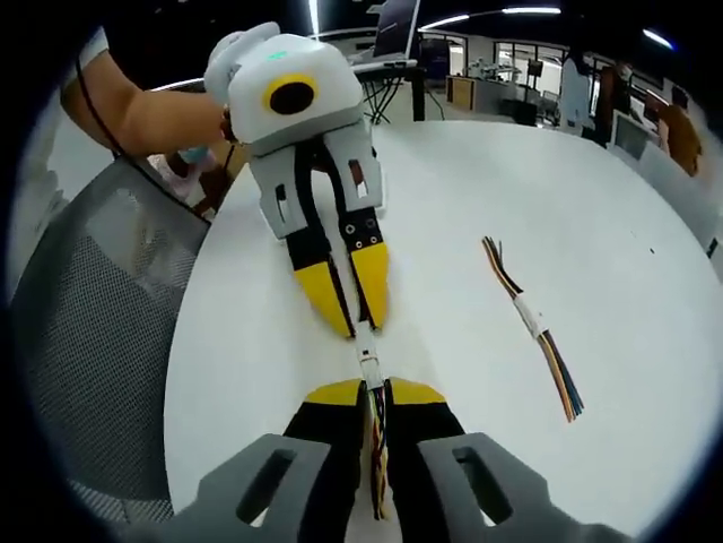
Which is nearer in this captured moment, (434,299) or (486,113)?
(434,299)

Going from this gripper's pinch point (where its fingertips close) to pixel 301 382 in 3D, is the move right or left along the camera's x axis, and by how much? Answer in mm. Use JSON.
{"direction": "left", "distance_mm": 53}

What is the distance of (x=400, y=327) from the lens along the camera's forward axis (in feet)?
0.486

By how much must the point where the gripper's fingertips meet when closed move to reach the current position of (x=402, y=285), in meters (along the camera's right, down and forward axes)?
(0.012, -0.048, 0.042)

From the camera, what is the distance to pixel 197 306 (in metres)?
0.177

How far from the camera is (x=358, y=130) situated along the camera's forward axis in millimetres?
131

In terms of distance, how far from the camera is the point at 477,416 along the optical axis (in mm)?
105

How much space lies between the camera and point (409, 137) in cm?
38.7

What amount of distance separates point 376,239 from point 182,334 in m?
0.187

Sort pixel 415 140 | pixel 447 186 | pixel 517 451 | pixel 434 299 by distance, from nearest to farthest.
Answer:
pixel 517 451
pixel 434 299
pixel 447 186
pixel 415 140

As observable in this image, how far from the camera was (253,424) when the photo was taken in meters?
0.112

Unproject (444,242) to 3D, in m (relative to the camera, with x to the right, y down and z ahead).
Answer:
(0.062, -0.027, 0.193)

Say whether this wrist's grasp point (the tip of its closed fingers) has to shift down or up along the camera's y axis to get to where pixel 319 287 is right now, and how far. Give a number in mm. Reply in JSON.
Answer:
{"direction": "up", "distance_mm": 48}

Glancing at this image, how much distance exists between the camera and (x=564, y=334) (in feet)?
0.409

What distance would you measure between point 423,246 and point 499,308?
80 millimetres

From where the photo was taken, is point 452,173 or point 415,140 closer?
point 452,173

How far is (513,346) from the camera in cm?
12.8

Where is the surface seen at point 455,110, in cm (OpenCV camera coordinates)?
(151.9, -293.2, 332.8)

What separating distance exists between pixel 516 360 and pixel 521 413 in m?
0.035

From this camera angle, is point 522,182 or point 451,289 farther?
point 522,182

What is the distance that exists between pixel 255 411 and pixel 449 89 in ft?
17.607

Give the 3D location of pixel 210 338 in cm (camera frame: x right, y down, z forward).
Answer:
(-12.7, 5.1, 15.4)

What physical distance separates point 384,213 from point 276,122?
0.471 feet

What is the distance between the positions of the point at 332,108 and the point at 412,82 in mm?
621

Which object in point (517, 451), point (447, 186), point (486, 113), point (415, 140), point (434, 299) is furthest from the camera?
point (486, 113)

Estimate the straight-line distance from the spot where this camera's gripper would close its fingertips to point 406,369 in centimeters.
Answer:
0.9

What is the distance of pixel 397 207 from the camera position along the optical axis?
0.233 meters
